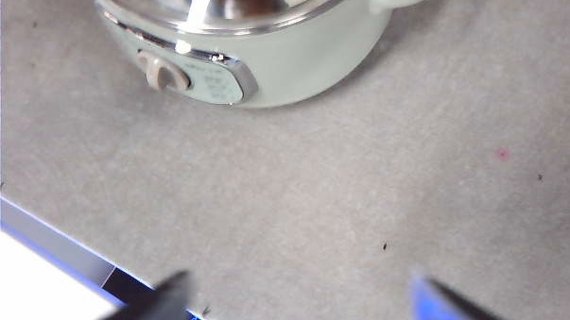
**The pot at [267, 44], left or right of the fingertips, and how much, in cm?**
2.7cm left.

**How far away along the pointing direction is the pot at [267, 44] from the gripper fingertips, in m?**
I'd say 0.180m.

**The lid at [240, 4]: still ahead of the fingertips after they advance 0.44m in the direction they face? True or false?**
false

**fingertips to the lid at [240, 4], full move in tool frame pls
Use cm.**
It's 5.6cm left, 9.4cm up and 27.2cm forward.

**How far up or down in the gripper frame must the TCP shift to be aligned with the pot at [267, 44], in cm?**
It's 6.5cm up in the gripper's frame.

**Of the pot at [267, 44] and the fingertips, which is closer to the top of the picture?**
The pot at [267, 44] is closer to the top edge than the fingertips.

